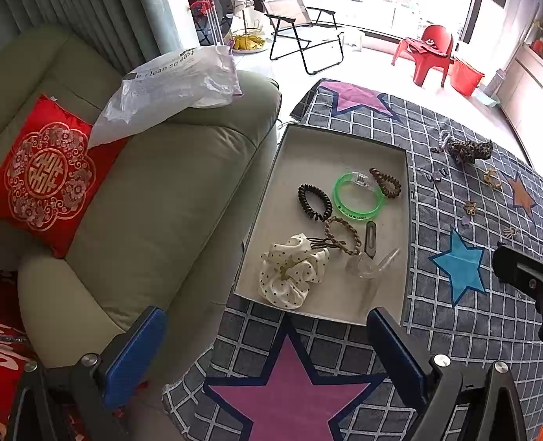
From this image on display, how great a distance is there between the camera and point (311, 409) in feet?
0.759

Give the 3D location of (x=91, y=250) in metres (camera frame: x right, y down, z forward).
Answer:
(-0.434, 0.065, 0.466)

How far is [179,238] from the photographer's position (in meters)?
0.481

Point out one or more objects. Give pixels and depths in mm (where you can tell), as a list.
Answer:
- green bangle (360,198)
- dotted scrunchie (291,273): 285 mm
- shallow box (342,159): 393 mm
- red cushion (43,175)
- sofa (126,206): 501 mm

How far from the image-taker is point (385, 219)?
339 millimetres

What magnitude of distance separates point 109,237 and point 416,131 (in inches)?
28.82

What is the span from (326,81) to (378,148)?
0.266 meters

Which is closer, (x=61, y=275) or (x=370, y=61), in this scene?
(x=61, y=275)

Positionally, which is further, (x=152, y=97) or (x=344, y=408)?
(x=152, y=97)

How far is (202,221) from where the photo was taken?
518 mm

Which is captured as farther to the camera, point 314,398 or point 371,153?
point 371,153

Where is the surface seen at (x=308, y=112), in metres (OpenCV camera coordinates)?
(0.076, -0.224, 0.463)

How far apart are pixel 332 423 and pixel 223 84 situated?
2.233 feet

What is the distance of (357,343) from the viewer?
0.267 meters

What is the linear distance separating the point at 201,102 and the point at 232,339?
0.526m

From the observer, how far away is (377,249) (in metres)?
0.318

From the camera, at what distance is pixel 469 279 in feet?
0.941

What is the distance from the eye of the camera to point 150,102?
526 millimetres
